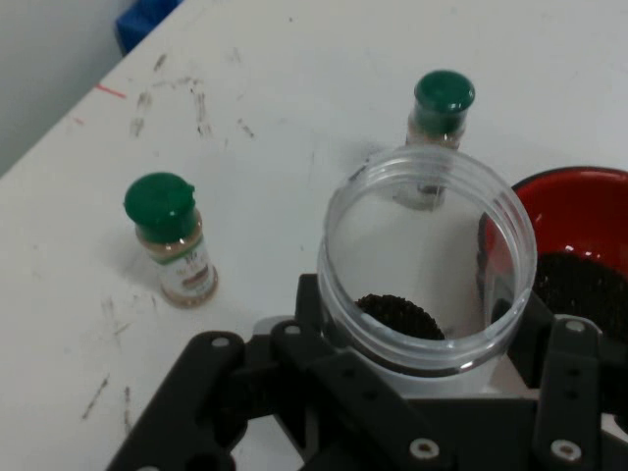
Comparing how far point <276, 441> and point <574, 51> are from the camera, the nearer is point <276, 441>.
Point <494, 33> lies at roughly 0.555 metres from the camera.
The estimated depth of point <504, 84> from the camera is 0.516 metres.
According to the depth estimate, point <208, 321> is 0.385 metres from the camera.
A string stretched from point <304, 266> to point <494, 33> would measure 0.307 metres.
